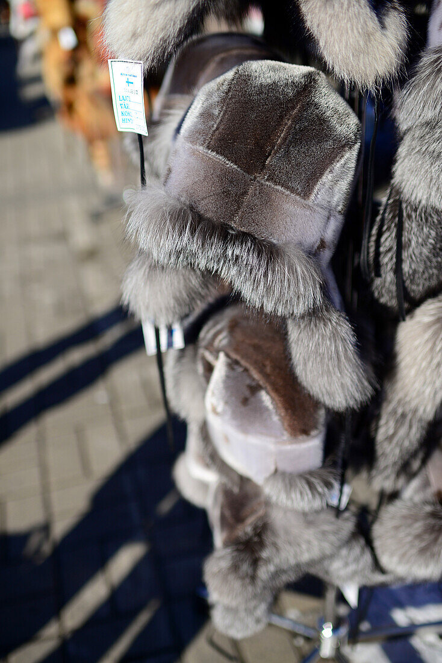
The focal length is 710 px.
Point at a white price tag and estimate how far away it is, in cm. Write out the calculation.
Location: (127, 95)
Edges: (122, 59), (134, 132)
Size in pixels = sqrt((134 - 122)**2 + (132 - 59)**2) = 74 px
Real size ~ 7.6 cm
Distance from the camera = focal length * real size / size in pixels = 710 * 7.6 / 74 = 72.9 cm
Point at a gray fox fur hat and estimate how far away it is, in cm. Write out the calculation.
Location: (264, 208)
Edges: (227, 73), (325, 404)
Size in pixels = sqrt((325 - 227)**2 + (404 - 73)**2) = 345 px
Real size ~ 33.7 cm
Distance from the camera = focal length * real size / size in pixels = 710 * 33.7 / 345 = 69.4 cm
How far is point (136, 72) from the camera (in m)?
0.71
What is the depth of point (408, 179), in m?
0.71
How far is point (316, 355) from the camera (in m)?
0.75
